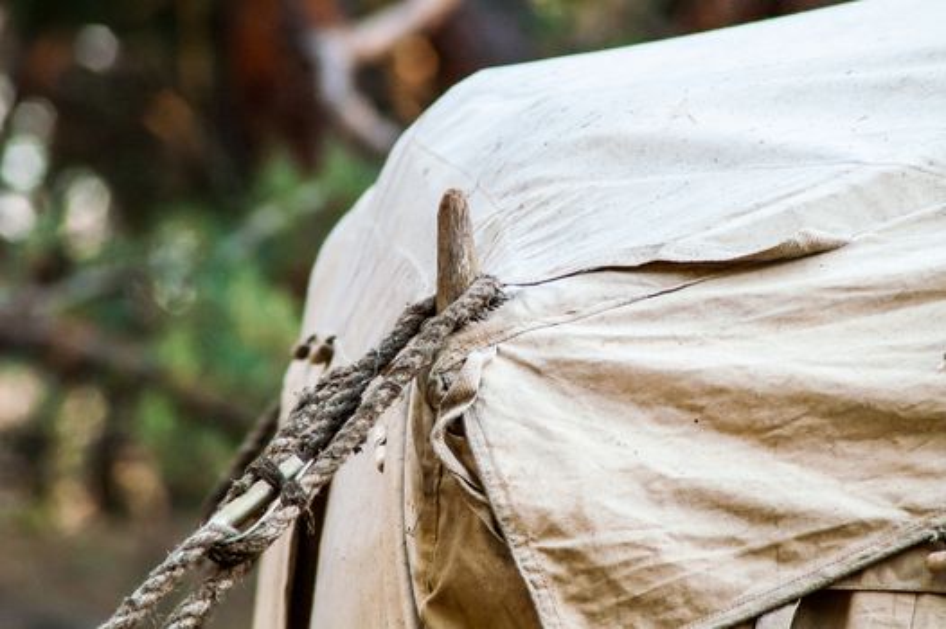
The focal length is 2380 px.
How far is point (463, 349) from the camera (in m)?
1.777
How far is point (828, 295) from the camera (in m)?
1.717
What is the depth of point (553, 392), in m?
1.733
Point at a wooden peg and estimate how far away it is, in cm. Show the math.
Location: (454, 248)
Edges: (441, 311), (455, 189)
Apparent size = sqrt((455 - 441)^2 + (311 - 189)^2) = 123 px
Physical size ≈ 9.5 cm
Distance from the camera = focal length * physical size / apparent size = 2380 * 9.5 / 123 = 183.8 cm
